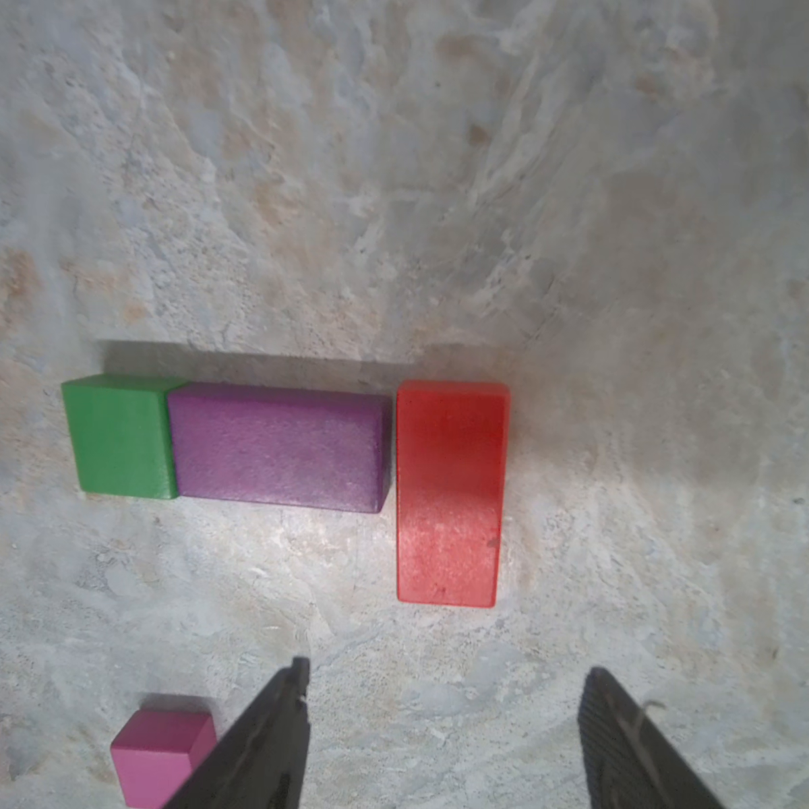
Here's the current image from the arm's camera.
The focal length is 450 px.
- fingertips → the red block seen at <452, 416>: 57 millimetres
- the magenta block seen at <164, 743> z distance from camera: 164 millimetres
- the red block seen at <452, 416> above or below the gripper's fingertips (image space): Above
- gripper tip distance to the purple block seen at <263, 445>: 74 millimetres
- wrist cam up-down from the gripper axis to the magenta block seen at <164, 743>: 81 millimetres down
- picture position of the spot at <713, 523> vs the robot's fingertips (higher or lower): Higher
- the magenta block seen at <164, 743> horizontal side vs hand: Left
